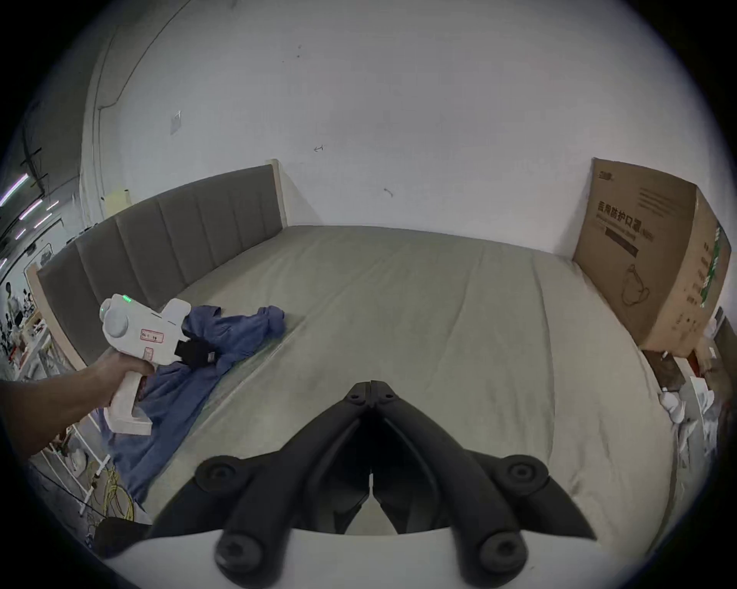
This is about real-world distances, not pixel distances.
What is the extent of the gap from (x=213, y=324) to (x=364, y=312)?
353 mm

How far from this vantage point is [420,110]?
2.132 feet

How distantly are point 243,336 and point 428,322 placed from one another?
368 millimetres

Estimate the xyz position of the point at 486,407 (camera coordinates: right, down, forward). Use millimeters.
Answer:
(175, 167, 266)

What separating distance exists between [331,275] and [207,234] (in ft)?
1.78

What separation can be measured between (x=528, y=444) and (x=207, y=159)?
1946 mm

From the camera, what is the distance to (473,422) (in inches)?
9.88

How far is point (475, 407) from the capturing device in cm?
26.9

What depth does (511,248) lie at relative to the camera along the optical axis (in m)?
0.77

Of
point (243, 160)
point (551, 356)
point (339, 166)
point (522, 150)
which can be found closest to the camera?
point (551, 356)

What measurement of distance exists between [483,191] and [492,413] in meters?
0.84

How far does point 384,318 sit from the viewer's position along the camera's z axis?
17.66 inches

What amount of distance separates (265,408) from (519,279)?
0.72 meters

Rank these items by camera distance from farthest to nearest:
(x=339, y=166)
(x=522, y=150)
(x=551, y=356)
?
(x=339, y=166), (x=522, y=150), (x=551, y=356)

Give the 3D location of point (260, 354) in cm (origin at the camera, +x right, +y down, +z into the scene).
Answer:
(-20.5, 11.3, 37.3)

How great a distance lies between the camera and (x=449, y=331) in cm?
40.6

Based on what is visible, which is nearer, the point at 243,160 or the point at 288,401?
the point at 288,401

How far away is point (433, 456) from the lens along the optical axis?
54mm

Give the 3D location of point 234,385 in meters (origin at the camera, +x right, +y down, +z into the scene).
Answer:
(-0.233, 0.158, 0.312)

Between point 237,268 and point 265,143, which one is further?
point 265,143

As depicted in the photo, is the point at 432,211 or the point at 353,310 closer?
the point at 353,310

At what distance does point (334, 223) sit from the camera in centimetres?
106.3

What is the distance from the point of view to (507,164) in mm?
658
